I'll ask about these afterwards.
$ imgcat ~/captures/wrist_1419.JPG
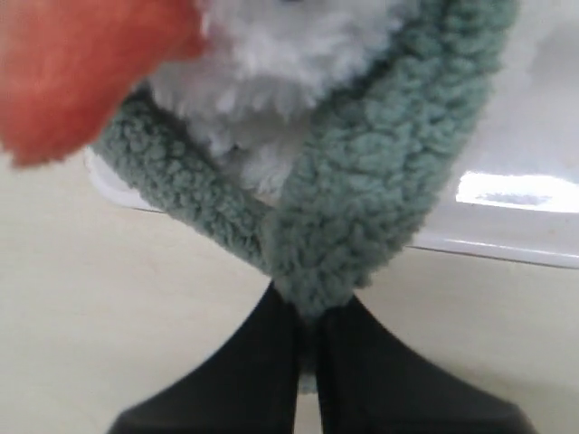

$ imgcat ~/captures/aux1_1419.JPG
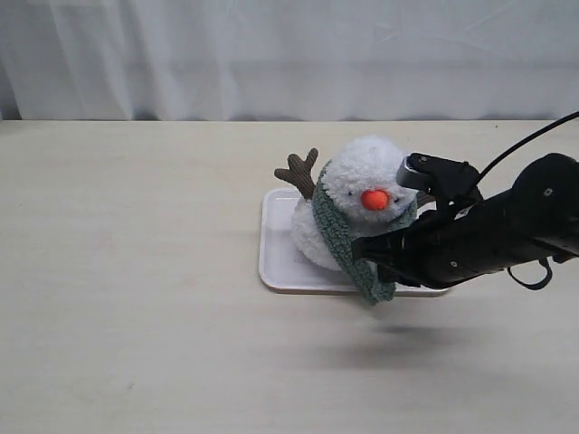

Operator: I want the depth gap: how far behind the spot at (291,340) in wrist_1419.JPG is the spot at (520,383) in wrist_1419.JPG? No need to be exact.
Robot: 0.09 m
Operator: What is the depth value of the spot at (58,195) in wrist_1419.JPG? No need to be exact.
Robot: 0.26 m
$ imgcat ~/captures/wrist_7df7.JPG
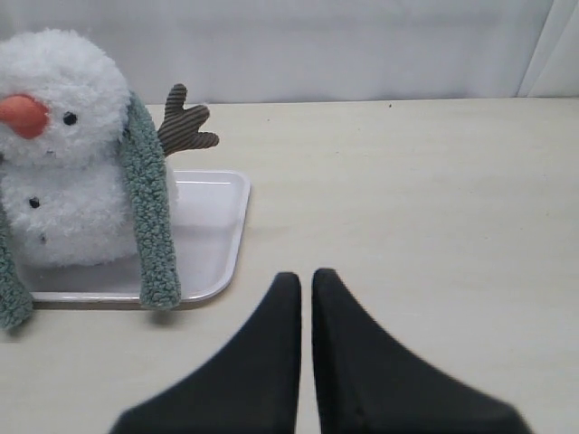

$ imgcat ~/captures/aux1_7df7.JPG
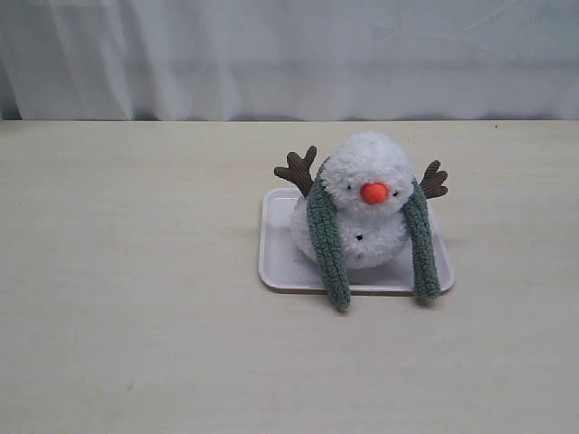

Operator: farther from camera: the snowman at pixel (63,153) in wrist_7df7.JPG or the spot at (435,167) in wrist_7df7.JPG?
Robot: the spot at (435,167) in wrist_7df7.JPG
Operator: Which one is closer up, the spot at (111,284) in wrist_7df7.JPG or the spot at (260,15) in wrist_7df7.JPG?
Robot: the spot at (111,284) in wrist_7df7.JPG
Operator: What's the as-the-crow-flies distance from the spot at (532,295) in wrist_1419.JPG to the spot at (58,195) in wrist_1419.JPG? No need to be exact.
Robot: 0.25 m
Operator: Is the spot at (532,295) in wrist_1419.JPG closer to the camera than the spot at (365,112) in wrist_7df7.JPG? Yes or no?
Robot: yes
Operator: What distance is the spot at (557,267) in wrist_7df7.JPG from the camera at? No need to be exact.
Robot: 0.39 m
